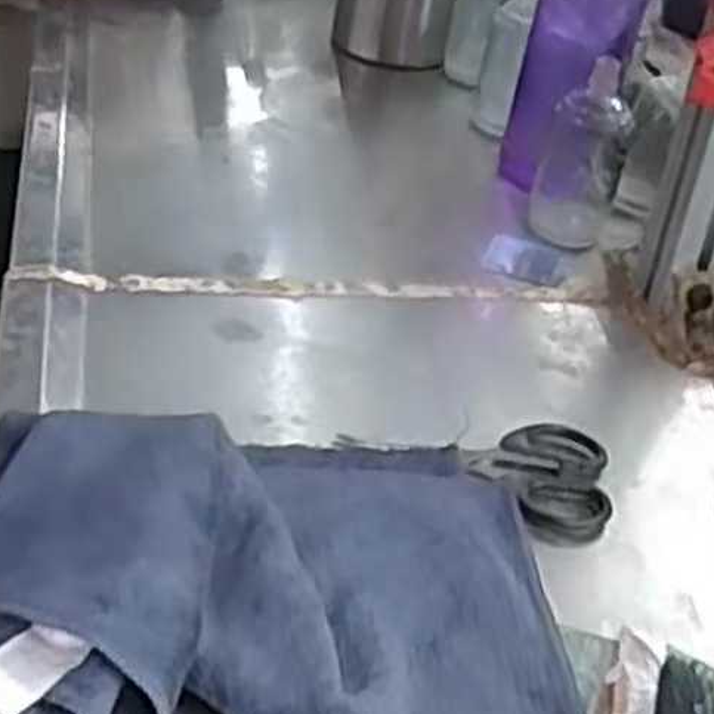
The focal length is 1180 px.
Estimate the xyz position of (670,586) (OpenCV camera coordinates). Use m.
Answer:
(0.142, 0.102, 0.546)

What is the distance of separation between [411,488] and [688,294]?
24.1 centimetres

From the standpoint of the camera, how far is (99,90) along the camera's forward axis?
945 mm

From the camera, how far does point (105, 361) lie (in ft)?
2.05

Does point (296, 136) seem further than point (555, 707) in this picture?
Yes

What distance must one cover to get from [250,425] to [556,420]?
16.5 cm

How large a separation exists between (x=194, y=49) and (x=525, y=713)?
65.5 centimetres

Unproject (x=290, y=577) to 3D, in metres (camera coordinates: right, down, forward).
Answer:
(-0.026, 0.085, 0.472)

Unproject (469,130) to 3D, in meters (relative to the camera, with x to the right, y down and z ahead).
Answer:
(0.087, -0.175, 0.900)

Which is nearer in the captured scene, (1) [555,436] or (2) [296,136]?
(1) [555,436]

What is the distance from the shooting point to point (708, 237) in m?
0.69

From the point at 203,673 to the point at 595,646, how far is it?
0.17m

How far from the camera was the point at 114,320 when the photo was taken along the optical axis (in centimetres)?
65.1

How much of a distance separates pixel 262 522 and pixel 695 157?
0.34 meters

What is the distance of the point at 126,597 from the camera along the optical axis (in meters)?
0.44

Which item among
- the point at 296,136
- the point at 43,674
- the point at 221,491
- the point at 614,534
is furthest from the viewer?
the point at 296,136

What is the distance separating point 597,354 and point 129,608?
0.35m

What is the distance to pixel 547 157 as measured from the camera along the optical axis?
2.575 feet

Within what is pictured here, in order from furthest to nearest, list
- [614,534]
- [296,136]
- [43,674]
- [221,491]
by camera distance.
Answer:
[296,136], [614,534], [221,491], [43,674]

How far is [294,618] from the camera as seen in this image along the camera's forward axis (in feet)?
1.50

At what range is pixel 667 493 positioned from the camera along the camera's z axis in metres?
0.60

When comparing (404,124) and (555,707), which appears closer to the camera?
(555,707)

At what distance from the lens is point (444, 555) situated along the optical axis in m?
0.52
